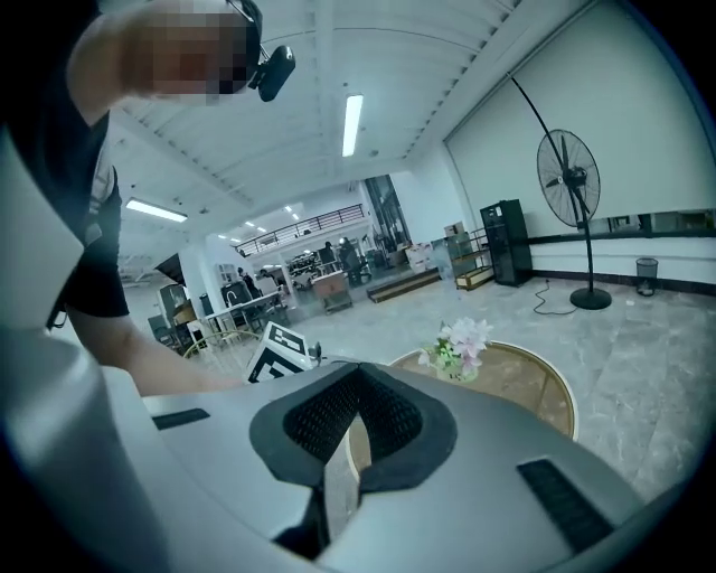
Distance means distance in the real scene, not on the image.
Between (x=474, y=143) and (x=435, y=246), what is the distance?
198.0 cm

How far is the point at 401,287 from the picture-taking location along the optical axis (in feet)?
10.986

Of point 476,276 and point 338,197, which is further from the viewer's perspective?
point 338,197

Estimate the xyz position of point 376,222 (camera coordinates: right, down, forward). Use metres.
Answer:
(0.504, -1.676, 4.649)

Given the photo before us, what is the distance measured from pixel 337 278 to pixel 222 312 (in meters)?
2.624

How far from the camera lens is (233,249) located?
4.420 meters

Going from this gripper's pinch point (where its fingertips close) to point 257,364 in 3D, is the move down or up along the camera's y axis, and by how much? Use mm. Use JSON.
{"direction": "down", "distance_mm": 43}

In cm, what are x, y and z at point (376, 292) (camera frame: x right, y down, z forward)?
(35.9, 24.0, 339.8)

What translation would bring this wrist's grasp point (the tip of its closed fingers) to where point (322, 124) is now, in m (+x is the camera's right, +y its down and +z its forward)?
(-0.520, -2.337, 1.811)

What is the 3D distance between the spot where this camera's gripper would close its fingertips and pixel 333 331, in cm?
251.9

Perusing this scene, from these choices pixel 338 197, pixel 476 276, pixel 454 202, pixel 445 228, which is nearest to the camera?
pixel 476 276

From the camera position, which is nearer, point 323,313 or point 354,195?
point 323,313

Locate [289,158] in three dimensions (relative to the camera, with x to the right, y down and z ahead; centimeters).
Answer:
(-121.9, -214.8, 245.4)

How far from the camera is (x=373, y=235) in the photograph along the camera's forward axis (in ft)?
15.499

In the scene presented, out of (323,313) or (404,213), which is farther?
(404,213)

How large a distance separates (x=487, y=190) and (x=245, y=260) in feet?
19.993

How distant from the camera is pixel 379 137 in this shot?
259.5 cm

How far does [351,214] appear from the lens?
4603 mm

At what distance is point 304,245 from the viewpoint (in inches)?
181.15

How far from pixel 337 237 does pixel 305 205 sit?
1.280m

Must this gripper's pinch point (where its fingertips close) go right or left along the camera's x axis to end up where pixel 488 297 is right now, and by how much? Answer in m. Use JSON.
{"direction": "right", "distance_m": 1.621}

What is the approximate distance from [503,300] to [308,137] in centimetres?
350.4

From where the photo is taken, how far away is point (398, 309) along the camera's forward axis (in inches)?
99.93

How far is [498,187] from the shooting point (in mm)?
1976

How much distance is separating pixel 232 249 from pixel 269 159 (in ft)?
10.941

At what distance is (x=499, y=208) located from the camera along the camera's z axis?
5.248ft

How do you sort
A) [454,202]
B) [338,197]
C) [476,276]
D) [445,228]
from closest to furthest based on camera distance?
[476,276], [454,202], [445,228], [338,197]
